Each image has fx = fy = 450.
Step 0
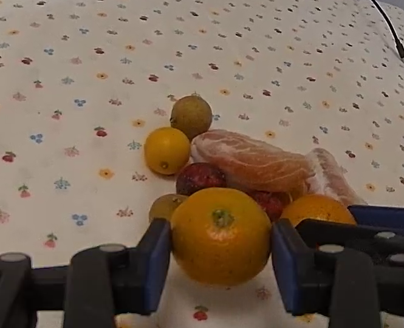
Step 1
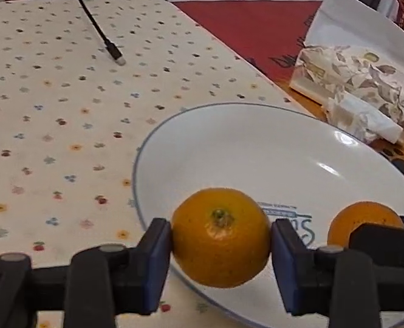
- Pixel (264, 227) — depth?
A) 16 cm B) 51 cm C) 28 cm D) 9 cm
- A
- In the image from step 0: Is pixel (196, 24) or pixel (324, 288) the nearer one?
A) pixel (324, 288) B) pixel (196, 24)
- A
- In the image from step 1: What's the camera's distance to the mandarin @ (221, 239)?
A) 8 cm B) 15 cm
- B
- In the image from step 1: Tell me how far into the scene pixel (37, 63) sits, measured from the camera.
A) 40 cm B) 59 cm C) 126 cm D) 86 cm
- A
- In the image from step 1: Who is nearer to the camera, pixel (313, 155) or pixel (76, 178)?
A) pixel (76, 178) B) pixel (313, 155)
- A
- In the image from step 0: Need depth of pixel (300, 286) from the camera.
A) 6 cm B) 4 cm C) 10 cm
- C
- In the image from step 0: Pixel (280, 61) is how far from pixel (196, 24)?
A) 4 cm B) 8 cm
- B
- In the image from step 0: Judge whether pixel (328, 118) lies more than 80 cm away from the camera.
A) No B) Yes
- A
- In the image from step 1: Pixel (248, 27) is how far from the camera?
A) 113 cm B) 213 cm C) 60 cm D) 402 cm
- C
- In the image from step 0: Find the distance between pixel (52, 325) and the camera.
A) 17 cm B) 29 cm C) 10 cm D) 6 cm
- A
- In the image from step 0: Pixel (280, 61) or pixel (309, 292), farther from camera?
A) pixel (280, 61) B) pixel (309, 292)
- A
